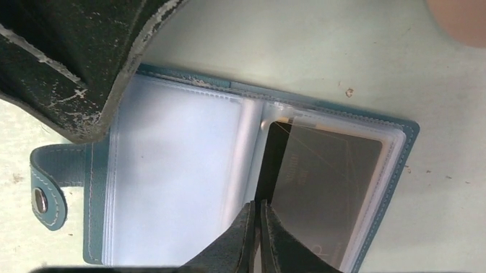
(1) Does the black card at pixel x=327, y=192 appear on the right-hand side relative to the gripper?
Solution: Yes
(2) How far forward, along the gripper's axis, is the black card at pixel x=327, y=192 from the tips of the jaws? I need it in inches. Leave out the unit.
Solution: 0.6
